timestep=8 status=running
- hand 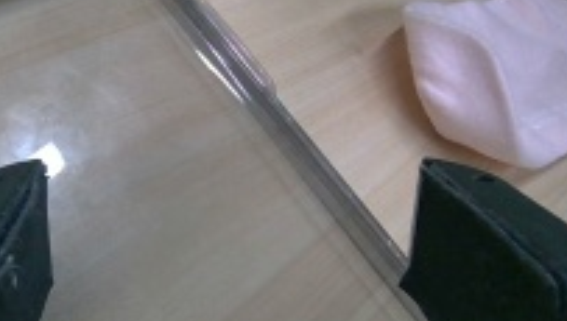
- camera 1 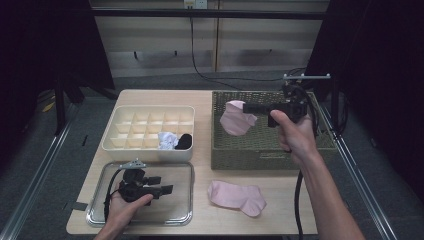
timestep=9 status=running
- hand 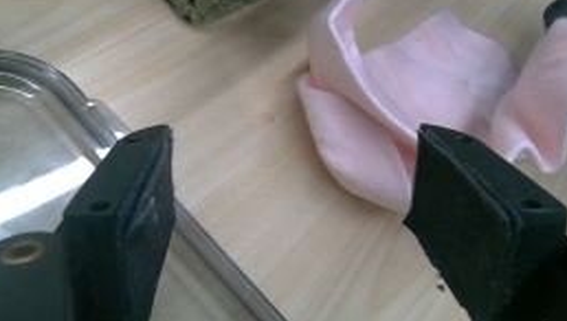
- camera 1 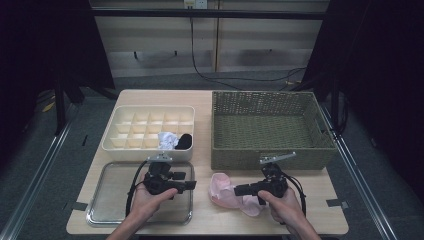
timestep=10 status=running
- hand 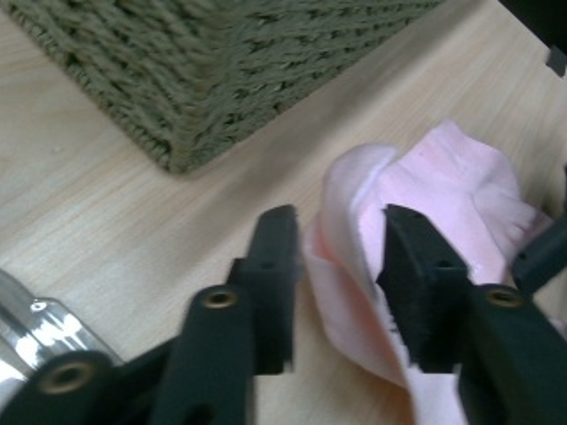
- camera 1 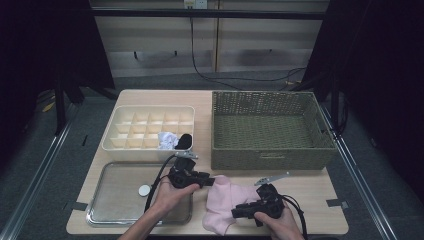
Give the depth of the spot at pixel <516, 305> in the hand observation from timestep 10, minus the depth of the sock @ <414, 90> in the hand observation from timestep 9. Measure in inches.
-7.0 inches
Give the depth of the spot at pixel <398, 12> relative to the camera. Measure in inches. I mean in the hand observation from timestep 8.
about 10.2 inches
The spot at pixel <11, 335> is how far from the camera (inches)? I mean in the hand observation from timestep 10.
about 4.2 inches
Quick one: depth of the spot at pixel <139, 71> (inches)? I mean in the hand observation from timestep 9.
about 6.9 inches
